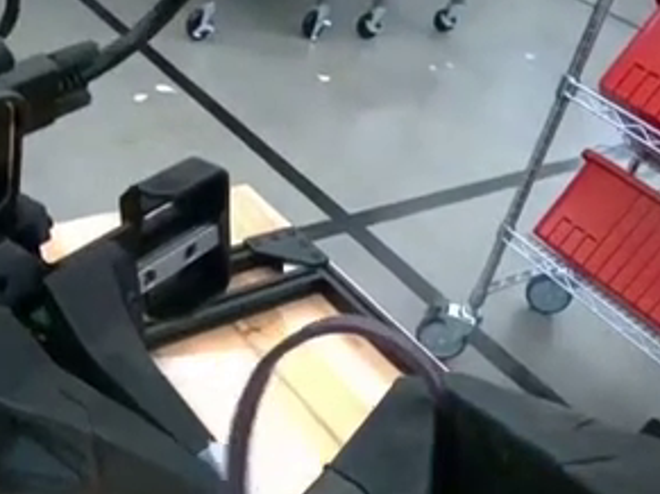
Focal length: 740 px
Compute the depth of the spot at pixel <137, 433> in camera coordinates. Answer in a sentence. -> The distance from the camera to the spot at pixel <137, 433> is 0.19 metres.
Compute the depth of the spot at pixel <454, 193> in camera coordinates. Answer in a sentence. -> The distance from the camera to the spot at pixel <454, 193> is 2.47 metres.
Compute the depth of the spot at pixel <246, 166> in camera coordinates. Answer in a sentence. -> The distance from the camera to the spot at pixel <246, 166> is 2.34 metres.
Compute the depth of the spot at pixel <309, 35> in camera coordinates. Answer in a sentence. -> The distance from the camera to the spot at pixel <309, 35> is 3.37 metres.
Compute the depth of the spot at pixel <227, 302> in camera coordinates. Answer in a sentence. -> The distance from the camera to the spot at pixel <227, 302> is 0.64 metres.
